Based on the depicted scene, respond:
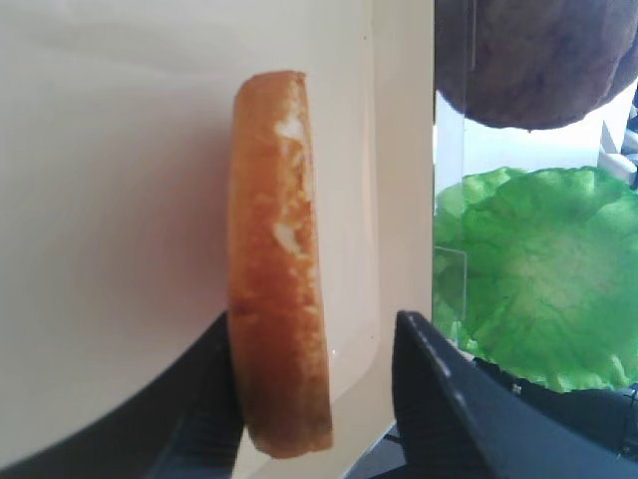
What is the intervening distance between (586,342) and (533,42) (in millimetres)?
152

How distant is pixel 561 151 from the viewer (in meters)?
0.455

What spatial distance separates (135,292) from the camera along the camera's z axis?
13.8cm

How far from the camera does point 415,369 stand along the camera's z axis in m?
0.099

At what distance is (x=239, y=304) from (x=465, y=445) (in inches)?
1.77

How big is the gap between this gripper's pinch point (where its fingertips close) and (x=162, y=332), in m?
0.055

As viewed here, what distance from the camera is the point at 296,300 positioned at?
9.1cm

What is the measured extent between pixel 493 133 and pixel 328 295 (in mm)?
183

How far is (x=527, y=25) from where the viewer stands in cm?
19.0

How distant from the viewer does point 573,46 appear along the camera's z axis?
0.180 m

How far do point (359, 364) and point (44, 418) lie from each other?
145 mm

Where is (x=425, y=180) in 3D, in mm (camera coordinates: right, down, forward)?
(46, -16, 212)

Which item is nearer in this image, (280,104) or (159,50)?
(280,104)

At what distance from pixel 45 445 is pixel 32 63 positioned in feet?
0.311

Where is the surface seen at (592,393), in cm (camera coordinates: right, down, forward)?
(22.4, 14.5, 40.6)

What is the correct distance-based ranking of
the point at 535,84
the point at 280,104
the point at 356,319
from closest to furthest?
the point at 280,104 → the point at 535,84 → the point at 356,319

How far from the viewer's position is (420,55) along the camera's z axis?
0.195m

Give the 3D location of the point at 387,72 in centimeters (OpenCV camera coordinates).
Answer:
(2.8, -6.0, 20.2)

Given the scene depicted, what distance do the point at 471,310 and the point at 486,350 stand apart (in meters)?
0.025

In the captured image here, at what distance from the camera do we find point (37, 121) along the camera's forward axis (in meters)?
0.112

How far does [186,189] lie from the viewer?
144 millimetres

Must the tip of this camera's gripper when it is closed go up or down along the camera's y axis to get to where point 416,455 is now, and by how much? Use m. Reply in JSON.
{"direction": "down", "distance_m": 0.020}

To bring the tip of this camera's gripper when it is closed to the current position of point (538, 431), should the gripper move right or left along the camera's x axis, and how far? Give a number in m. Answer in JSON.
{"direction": "right", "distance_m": 0.029}

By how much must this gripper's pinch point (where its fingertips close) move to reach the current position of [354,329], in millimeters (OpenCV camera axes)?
(15, 25, 108)

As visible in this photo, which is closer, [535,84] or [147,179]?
[147,179]

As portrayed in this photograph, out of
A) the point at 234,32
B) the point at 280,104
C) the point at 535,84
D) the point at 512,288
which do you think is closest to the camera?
the point at 280,104

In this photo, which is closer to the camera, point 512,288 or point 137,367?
point 137,367
